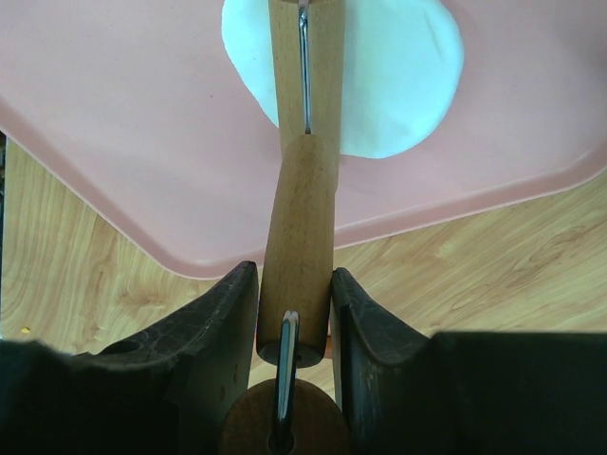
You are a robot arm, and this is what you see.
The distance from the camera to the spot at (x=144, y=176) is 26 cm.
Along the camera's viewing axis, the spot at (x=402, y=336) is 8 cm out.
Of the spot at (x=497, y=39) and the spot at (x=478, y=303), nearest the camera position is the spot at (x=497, y=39).
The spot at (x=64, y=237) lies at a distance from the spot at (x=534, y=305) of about 40 cm.
